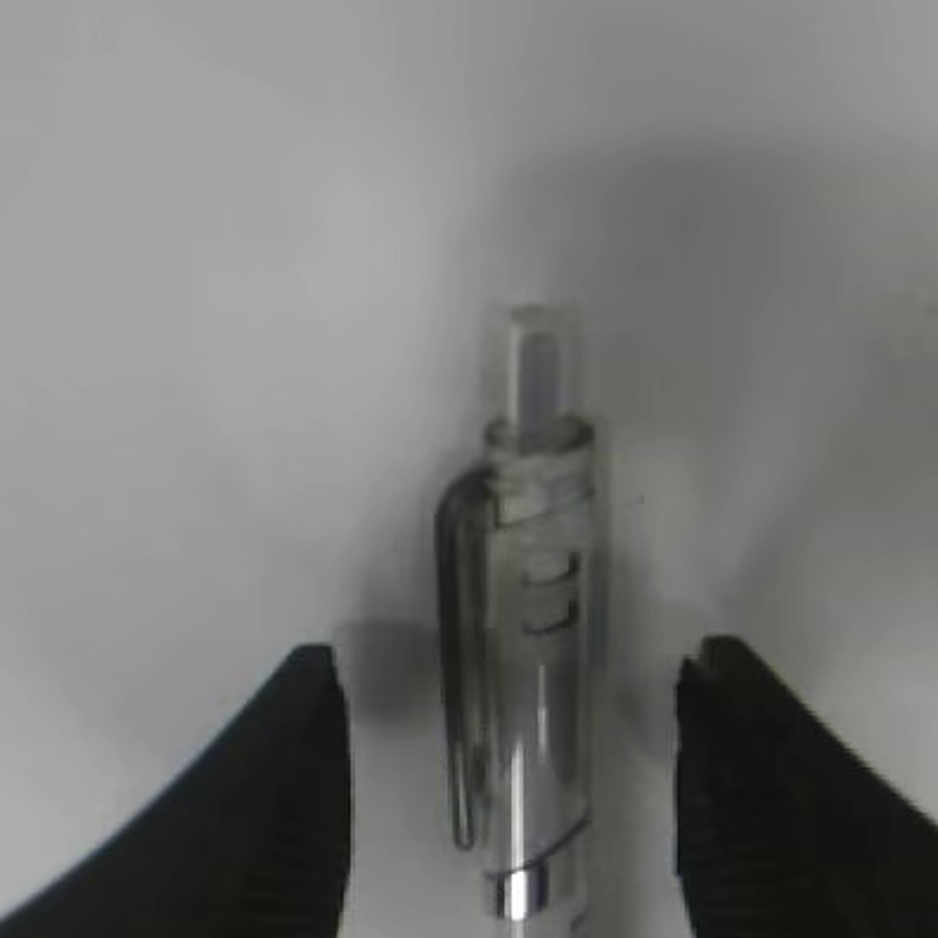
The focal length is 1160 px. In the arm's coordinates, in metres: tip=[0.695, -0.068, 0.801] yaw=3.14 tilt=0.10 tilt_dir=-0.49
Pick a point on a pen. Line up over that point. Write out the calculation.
Pen: pixel (519, 583)
Where the gripper would land: (505, 675)
Error right in the image ≈ 0.001 m
Error up in the image ≈ 0.013 m
Image right, in the arm's axes = (cos(yaw), sin(yaw)) = (cos(3.14), sin(3.14)) = (-1.000, 0.002)
Image up, in the arm's axes = (-sin(yaw), cos(yaw)) = (-0.002, -1.000)
Move = error right × image right + error up × image up = 0.001 × (-1.000, 0.002) + 0.013 × (-0.002, -1.000) = (-0.001, -0.013) m
Target = tip + move = (0.695, -0.068) + (-0.001, -0.013) = (0.694, -0.081) m
Length of the move = √((-0.001)² + (-0.013)²) = 0.013 m
Already lined up (within 0.02 m)? 0.013 < 0.02, so yes
